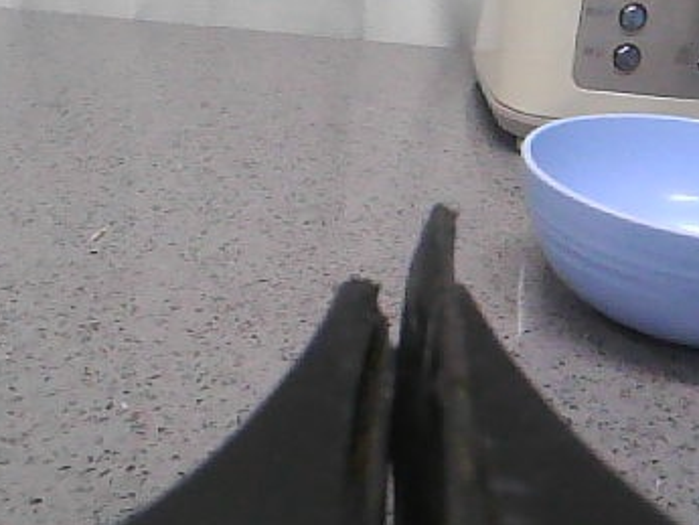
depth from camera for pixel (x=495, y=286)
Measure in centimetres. 38.6 centimetres or so.
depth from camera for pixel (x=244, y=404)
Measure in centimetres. 31.2 centimetres or so.
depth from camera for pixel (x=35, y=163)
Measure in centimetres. 47.9 centimetres or so.
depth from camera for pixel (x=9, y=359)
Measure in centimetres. 32.2 centimetres or so.
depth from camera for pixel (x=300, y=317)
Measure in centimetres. 35.6 centimetres or so.
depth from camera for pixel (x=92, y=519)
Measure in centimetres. 25.9 centimetres or so.
